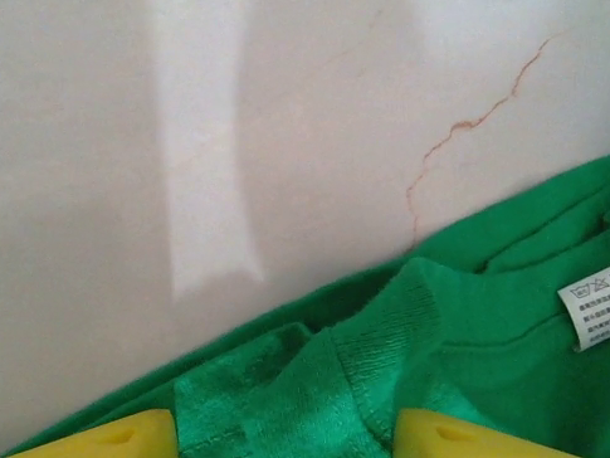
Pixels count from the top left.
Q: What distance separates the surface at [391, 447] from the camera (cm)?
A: Close to 9.6 cm.
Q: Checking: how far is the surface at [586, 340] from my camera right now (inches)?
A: About 5.5 in from the camera.
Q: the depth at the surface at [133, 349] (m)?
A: Looks like 0.092 m.
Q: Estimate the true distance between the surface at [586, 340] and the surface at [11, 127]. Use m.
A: approx 0.150 m
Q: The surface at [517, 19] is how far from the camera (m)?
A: It's about 0.148 m away.
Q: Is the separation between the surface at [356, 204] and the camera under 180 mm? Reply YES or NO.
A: YES
